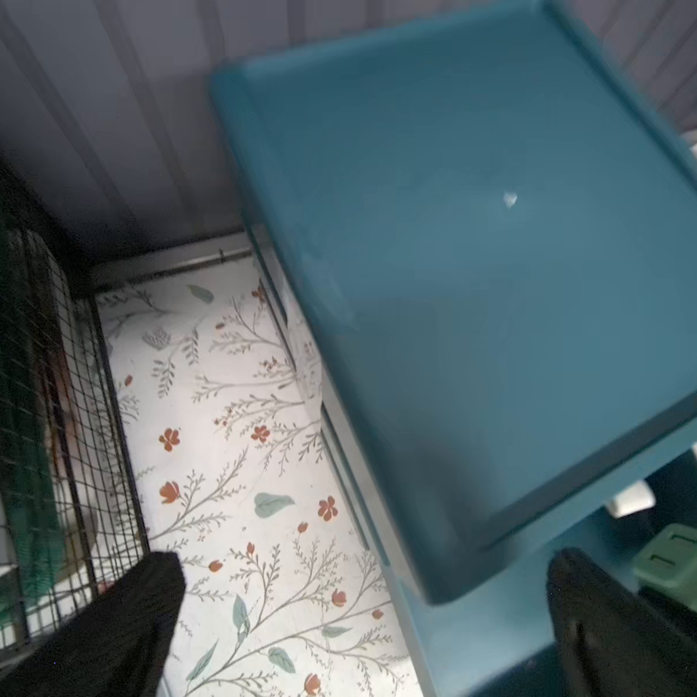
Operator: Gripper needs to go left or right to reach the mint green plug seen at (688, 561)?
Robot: right
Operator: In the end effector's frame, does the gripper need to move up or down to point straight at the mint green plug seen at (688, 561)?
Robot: down
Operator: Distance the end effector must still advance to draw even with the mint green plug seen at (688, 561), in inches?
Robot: around 2.3 inches
